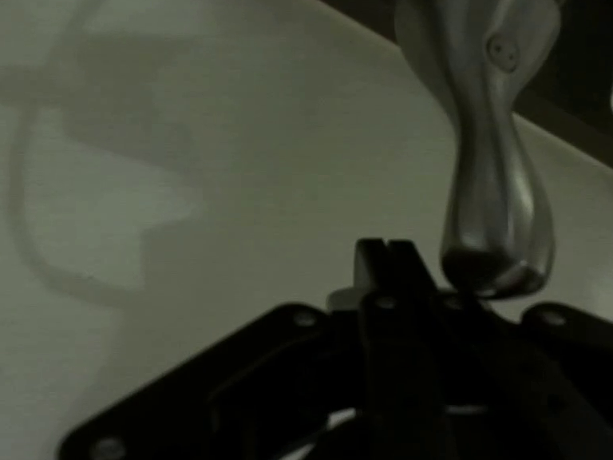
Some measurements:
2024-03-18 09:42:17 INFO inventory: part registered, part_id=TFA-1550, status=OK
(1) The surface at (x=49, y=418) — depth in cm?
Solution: Roughly 22.4 centimeters
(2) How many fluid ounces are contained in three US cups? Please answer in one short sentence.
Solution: Three US cups contain 24 US fluid ounces.
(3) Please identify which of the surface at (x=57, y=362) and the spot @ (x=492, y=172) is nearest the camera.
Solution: The spot @ (x=492, y=172)
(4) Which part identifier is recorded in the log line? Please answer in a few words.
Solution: TFA-1550
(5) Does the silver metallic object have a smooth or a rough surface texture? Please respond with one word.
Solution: Smooth
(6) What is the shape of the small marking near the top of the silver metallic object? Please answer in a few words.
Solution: Roughly round
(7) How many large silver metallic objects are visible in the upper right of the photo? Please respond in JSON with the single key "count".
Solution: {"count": 1}
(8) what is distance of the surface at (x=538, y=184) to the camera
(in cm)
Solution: Roughly 14.5 centimeters
